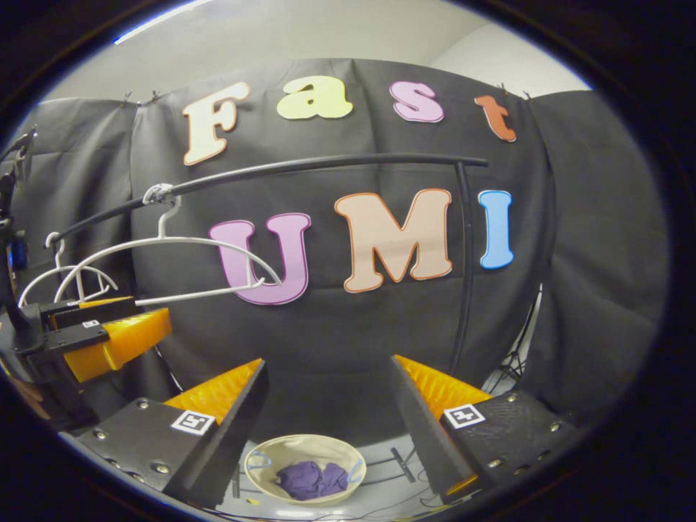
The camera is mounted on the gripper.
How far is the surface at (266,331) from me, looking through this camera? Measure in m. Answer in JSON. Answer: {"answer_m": 0.639}
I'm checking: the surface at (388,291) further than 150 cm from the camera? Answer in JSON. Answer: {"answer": false}
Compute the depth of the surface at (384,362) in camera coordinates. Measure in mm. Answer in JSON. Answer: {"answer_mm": 702}
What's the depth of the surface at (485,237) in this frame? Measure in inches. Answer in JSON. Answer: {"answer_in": 26.5}
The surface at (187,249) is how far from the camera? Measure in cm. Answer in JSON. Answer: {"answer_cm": 57.0}
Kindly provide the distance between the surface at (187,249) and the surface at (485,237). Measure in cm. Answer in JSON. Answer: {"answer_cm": 94.3}
